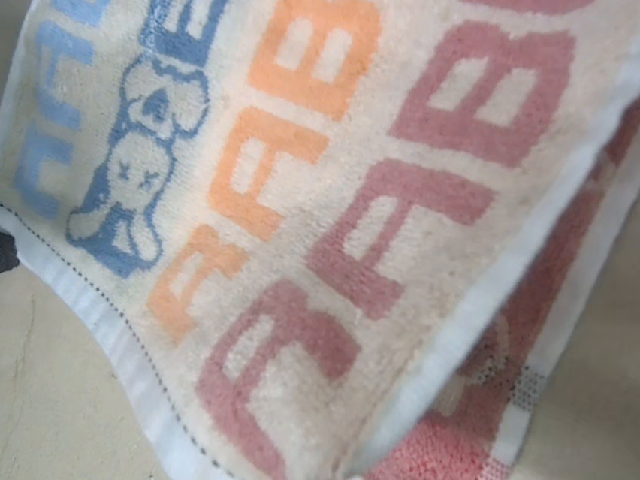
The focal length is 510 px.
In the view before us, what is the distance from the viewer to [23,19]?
26.2cm

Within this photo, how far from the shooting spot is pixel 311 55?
164 millimetres

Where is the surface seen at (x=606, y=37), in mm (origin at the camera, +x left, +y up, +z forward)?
(-69, 46, 123)

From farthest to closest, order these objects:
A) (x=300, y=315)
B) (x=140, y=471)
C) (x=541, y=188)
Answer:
(x=140, y=471), (x=300, y=315), (x=541, y=188)

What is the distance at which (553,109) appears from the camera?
128mm

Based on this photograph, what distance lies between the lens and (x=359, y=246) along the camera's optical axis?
0.489 feet

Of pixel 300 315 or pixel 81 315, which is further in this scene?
pixel 81 315

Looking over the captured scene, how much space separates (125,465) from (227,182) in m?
0.120

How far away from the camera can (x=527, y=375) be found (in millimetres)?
135

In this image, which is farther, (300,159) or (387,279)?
(300,159)

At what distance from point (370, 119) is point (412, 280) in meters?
0.047

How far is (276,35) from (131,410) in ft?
0.488

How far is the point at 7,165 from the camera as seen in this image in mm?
254

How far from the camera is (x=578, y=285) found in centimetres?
13.0

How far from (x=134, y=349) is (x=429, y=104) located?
5.40 inches

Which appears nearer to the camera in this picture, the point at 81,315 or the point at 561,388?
the point at 561,388

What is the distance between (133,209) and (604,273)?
0.165 metres

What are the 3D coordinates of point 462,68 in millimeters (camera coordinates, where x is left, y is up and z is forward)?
(-39, 44, 139)

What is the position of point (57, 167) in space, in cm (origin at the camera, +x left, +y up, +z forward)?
(12.0, 3.1, 23.2)

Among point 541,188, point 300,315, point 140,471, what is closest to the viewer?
point 541,188

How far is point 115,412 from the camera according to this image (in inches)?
8.37

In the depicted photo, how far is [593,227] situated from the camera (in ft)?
0.419

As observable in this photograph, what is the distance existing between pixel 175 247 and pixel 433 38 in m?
0.112
